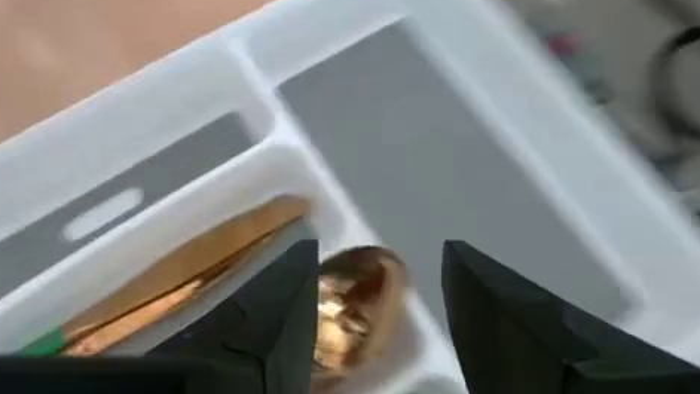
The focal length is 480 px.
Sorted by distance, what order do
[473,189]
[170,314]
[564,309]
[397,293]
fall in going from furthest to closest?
[473,189], [170,314], [397,293], [564,309]

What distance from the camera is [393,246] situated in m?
0.254

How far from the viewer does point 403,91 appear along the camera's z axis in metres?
0.280

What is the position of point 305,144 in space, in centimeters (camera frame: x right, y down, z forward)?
(-2.1, -2.4, 22.3)

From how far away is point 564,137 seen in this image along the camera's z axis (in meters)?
0.246

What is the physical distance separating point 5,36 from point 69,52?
0.042 meters

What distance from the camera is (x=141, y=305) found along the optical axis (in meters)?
0.233

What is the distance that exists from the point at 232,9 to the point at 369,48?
89 mm

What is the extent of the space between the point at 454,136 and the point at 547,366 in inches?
8.56

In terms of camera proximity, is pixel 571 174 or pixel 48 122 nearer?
pixel 48 122

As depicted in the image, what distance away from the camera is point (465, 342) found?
93mm

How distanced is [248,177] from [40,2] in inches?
7.41

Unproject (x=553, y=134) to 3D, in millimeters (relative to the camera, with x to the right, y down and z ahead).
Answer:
(105, -33, 251)

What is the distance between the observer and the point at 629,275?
0.253 m

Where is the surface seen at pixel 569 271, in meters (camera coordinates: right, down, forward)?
(0.114, 0.038, 0.255)

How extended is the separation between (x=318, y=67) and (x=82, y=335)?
18.6cm

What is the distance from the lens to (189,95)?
0.800 feet

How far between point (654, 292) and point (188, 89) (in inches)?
10.08

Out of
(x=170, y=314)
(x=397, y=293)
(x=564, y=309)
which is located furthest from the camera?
(x=170, y=314)

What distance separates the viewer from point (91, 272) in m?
0.220

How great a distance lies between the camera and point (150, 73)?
0.731 ft

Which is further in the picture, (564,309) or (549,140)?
(549,140)
